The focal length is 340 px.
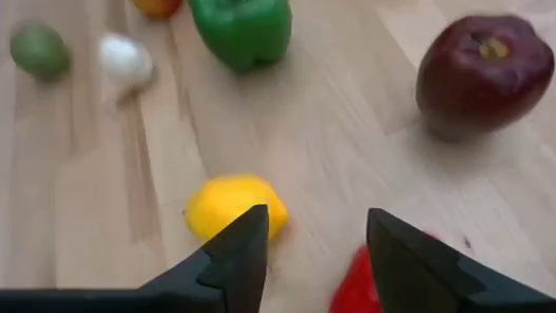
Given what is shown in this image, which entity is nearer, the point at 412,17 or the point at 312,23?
the point at 412,17

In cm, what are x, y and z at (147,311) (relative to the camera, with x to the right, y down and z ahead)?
(-1.3, 1.6, 3.5)

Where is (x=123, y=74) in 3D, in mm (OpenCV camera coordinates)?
(-138, -73, 310)

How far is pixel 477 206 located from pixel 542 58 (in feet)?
0.317

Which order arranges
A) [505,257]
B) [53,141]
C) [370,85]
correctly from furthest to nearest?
[53,141] > [370,85] > [505,257]

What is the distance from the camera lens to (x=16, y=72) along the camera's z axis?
391 millimetres

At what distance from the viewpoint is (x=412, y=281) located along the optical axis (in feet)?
0.246

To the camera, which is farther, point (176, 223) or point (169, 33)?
point (169, 33)

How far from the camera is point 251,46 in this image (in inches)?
10.50

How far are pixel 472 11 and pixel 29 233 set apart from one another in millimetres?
423

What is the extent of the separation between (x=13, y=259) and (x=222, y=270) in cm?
31.5

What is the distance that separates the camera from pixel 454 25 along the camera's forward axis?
0.198 meters

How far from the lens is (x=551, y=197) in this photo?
212 millimetres

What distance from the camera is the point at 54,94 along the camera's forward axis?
36.1 centimetres

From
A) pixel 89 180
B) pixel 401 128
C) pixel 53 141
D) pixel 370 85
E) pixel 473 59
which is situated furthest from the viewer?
pixel 53 141

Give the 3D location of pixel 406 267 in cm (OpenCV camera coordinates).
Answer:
(3.0, 2.6, 7.8)

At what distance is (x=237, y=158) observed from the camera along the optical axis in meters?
0.278

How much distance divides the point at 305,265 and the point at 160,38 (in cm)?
27.2

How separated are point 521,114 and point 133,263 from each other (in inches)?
10.86

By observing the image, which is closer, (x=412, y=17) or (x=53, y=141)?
(x=412, y=17)

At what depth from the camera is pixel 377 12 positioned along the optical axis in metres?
0.308

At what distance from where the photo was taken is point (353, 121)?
0.268 m

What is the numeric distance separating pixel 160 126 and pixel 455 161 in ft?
0.799
